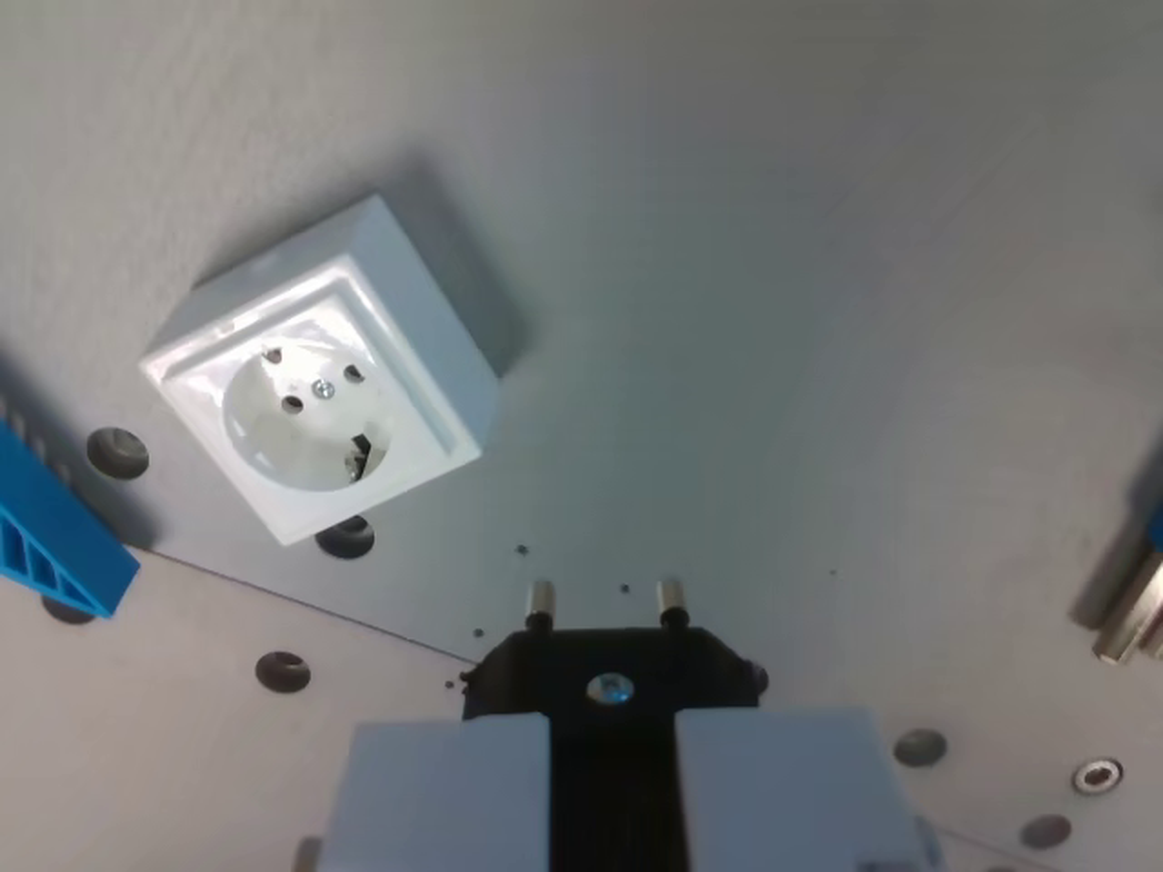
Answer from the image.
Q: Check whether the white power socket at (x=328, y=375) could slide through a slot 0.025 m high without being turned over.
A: No.
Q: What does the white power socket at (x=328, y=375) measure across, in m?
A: 0.071 m.
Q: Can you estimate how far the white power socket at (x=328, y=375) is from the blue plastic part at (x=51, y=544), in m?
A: 0.098 m.
